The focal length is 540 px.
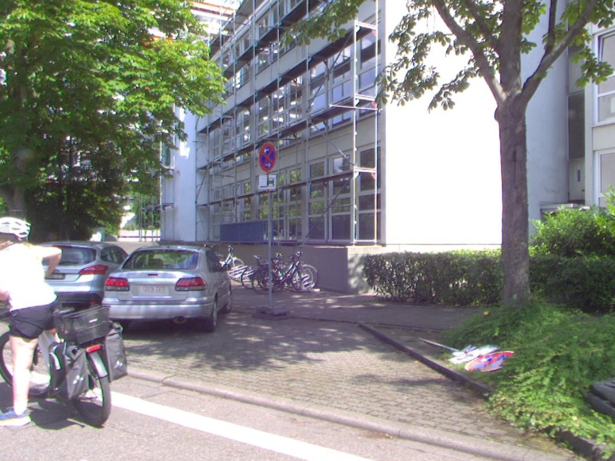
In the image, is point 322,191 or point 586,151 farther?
point 322,191

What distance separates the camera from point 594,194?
1688cm

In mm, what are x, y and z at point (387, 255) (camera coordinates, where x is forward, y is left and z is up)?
(13245, -1982, -585)

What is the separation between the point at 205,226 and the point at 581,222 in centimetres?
2387

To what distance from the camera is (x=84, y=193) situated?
21.0 metres

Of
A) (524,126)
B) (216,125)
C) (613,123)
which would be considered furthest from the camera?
(216,125)

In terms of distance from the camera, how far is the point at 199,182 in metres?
31.8

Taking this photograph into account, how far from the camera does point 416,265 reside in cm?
1226

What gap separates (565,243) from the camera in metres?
11.1

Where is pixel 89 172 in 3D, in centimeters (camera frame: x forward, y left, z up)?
(2215, 850, 217)

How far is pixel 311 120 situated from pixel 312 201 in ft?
10.4

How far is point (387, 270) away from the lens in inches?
508

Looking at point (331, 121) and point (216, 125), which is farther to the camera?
point (216, 125)

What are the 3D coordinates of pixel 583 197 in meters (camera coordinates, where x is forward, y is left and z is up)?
(18.20, -9.71, 1.12)

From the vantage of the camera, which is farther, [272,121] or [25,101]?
[272,121]

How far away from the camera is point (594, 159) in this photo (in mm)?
16900

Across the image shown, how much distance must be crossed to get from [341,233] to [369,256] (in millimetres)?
3284

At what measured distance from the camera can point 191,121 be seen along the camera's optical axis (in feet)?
104

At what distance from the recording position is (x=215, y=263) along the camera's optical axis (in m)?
10.5

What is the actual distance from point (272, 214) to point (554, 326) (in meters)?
15.5

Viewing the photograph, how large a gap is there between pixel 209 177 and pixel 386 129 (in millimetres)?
18329

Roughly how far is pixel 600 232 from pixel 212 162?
70.6 feet

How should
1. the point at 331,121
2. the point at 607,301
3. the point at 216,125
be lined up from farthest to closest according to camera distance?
the point at 216,125 → the point at 331,121 → the point at 607,301
